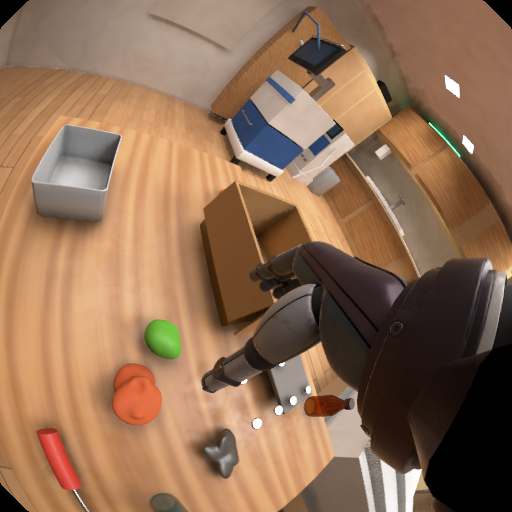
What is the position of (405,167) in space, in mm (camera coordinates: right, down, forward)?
(2900, -1717, 3009)

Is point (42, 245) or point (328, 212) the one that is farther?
point (328, 212)

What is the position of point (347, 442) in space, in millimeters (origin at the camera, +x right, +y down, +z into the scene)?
(384, 782, 551)

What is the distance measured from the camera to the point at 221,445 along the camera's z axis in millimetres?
210

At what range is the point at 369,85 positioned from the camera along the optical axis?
7.104 feet

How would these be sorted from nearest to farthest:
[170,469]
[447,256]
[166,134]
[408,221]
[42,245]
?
[170,469], [42,245], [166,134], [447,256], [408,221]

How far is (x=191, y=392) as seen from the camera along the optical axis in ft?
0.841

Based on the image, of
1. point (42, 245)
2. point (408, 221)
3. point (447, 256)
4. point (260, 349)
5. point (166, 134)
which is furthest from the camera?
point (408, 221)

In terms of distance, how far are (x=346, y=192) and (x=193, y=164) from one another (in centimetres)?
386.7

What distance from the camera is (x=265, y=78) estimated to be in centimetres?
198.9

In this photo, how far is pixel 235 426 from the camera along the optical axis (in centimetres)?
26.3

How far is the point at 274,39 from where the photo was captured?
1513 mm

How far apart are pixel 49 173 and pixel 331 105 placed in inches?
142.08

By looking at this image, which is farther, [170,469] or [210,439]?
[210,439]

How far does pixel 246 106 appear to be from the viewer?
208.7 centimetres

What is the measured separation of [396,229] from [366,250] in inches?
27.26

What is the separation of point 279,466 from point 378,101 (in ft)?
14.441

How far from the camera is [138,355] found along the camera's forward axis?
236mm

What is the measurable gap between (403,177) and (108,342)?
4.904 m

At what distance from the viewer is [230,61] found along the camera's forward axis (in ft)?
6.205

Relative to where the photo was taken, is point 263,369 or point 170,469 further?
point 170,469

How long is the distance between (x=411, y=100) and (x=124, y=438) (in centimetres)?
561.2

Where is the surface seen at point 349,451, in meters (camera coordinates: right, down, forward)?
(0.363, 0.760, 0.483)
